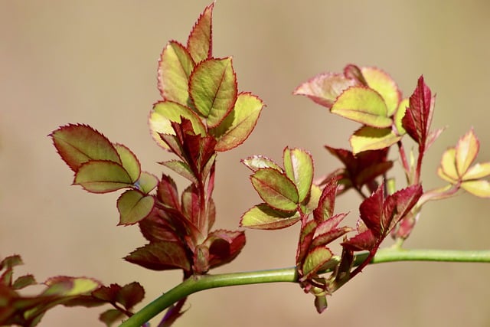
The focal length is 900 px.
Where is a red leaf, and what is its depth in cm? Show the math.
Position in the image: (419, 113)
Edges: (422, 151), (423, 76)
Size in the image = √((423 − 422)² + (151 − 76)²) = 75 px
True size ≈ 2.6 cm
Depth = focal length × true size ÷ size in the image = 900 × 2.6 ÷ 75 = 31.2 cm
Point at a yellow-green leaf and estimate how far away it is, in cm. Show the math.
Position in the image: (213, 89)
Edges: (212, 126), (215, 58)
Size in the image = √((215 − 212)² + (126 − 58)²) = 68 px
True size ≈ 2.1 cm
Depth = focal length × true size ÷ size in the image = 900 × 2.1 ÷ 68 = 27.8 cm
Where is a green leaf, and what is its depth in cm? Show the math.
Position in the image: (83, 145)
Edges: (49, 135), (117, 154)
Size in the image = √((117 − 49)² + (154 − 135)²) = 71 px
True size ≈ 2.1 cm
Depth = focal length × true size ÷ size in the image = 900 × 2.1 ÷ 71 = 26.6 cm
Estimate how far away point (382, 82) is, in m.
0.341
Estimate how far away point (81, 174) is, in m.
0.266
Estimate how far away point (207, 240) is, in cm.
28.9
